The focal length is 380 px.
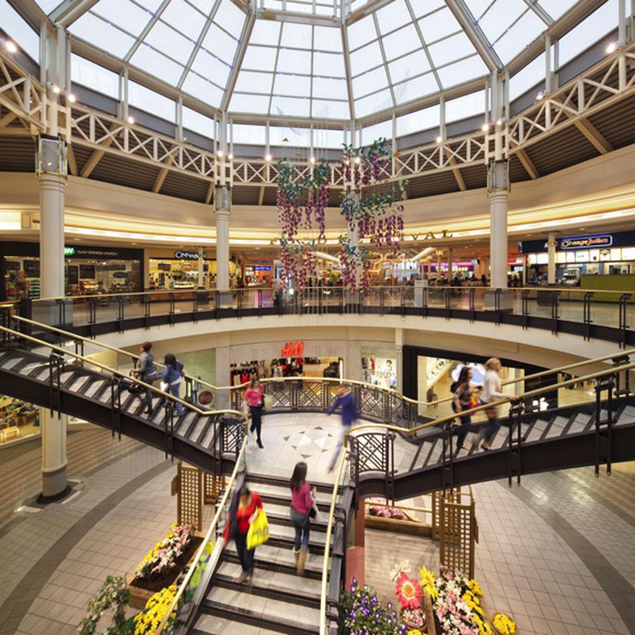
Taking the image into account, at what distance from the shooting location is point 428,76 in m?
16.8

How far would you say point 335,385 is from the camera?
40.4 ft

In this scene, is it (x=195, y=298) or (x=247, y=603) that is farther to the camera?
(x=195, y=298)

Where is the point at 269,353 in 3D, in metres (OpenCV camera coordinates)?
(-2.33, 1.77, 18.69)

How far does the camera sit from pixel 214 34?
15359 mm

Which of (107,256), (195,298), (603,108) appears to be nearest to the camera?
(603,108)

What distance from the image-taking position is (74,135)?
13.6m

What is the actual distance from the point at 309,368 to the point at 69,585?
55.9 feet

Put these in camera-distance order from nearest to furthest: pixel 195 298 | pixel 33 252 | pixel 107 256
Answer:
pixel 195 298 < pixel 33 252 < pixel 107 256

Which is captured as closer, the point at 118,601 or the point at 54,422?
the point at 118,601

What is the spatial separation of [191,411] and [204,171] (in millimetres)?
12429

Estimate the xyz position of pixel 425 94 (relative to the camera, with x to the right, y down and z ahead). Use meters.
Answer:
(4.90, -10.10, 17.38)

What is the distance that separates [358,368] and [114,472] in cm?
1118

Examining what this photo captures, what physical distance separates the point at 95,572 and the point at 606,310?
13.0 m

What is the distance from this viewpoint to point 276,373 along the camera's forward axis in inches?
856

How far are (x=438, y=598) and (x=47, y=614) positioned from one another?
7.47 m

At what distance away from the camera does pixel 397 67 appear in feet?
55.7

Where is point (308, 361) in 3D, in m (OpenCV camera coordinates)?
(-0.58, 2.87, 25.09)

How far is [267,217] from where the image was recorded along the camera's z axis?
70.5ft

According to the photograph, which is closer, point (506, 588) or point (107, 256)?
point (506, 588)

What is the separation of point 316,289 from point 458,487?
11.2m

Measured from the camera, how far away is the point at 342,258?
13312mm

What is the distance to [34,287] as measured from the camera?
1842 centimetres
